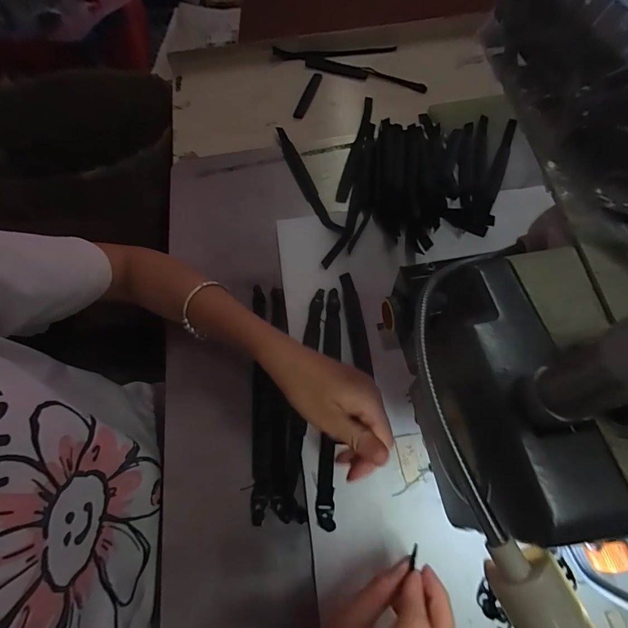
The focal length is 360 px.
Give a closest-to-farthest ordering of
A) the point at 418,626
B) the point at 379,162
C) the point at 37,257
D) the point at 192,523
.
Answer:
1. the point at 418,626
2. the point at 37,257
3. the point at 192,523
4. the point at 379,162

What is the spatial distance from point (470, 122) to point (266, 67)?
13.85 inches

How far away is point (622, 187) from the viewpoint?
149 millimetres

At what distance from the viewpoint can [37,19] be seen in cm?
82.9

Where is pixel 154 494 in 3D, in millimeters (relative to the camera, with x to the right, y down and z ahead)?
(-150, 170, 337)

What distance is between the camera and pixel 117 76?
2.074 feet

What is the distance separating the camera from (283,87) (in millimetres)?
603

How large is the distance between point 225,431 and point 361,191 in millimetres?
357

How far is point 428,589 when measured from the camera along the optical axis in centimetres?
23.1

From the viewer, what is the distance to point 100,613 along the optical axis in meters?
0.269

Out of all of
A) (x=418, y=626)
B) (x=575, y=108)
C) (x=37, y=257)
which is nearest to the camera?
(x=575, y=108)

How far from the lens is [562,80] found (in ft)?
0.585

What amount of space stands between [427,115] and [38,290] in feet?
1.881

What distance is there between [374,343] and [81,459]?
282 millimetres

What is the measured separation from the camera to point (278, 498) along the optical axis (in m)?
0.321

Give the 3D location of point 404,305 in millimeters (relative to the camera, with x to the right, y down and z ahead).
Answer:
(58, -5, 229)

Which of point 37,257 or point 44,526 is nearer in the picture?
point 44,526

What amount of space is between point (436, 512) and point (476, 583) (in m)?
0.055

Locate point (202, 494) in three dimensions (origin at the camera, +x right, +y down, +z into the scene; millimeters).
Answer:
(-122, 198, 392)

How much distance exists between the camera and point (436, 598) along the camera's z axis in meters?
0.226

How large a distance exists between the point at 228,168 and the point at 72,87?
0.380m

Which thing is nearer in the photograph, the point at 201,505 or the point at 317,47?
the point at 201,505

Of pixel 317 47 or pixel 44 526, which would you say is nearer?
pixel 44 526
